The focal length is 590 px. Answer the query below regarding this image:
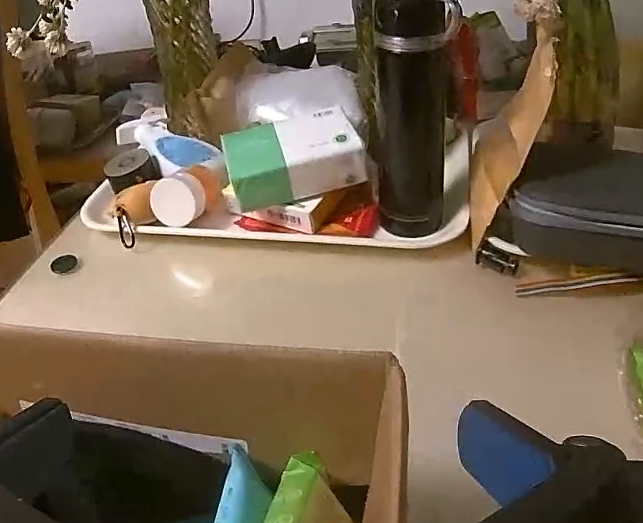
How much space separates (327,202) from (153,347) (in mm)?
368

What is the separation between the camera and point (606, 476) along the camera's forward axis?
0.078 meters

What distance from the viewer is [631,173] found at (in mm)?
495

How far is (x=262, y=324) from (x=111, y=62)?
96.4 cm

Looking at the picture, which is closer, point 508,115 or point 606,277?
point 606,277

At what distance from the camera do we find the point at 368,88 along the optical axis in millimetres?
640

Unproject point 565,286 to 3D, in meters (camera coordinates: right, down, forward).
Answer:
(0.218, 0.021, 0.497)

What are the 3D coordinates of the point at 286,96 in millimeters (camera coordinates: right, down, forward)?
(-39, -192, 675)

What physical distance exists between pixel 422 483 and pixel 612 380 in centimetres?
17.3

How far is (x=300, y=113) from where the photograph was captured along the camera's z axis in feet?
2.114

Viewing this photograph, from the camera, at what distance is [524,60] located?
90.0cm

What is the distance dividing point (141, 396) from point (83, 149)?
35.12 inches

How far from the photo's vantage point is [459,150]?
708 mm

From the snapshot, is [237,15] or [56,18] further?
[237,15]

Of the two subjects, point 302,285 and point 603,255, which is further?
point 302,285

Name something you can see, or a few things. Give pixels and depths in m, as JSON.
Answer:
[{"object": "light blue pack", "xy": [233, 504], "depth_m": 0.221}, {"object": "table", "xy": [277, 290], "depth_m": 0.536}]

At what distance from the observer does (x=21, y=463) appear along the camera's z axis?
0.300ft

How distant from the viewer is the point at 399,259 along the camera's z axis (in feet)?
1.828
